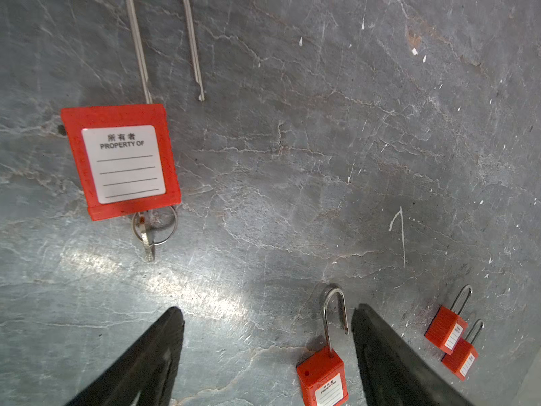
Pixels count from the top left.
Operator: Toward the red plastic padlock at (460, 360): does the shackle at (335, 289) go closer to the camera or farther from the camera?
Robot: farther
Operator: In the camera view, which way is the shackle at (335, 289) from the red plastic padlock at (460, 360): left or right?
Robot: left
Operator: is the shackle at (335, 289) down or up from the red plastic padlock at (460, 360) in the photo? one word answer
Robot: up
